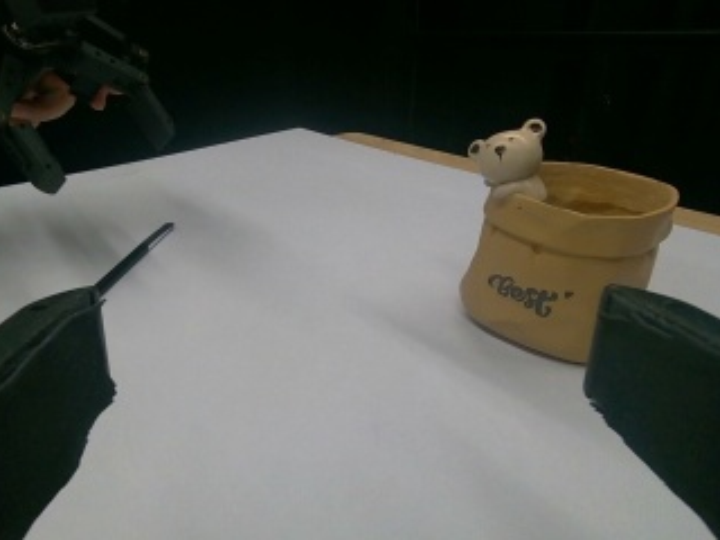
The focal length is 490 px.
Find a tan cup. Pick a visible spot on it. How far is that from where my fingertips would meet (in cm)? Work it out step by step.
Where the fingertips would meet: pixel (339, 298), depth: about 11.2 cm
Tan cup: pixel (568, 244), depth: about 20.8 cm
Ahead = object depth - fingertip depth = 20.8 - 11.2 = 9.6 cm
Right of the fingertips: about 10.5 cm
Down from the fingertips: about -1.7 cm
Total distance = sqrt(ahead^2 + right^2 + down^2) = sqrt(9.6^2 + 10.5^2 + (-1.7)^2) = 14.3 cm
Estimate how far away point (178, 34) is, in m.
1.122
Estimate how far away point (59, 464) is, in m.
0.073
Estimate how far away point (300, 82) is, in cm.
139.3
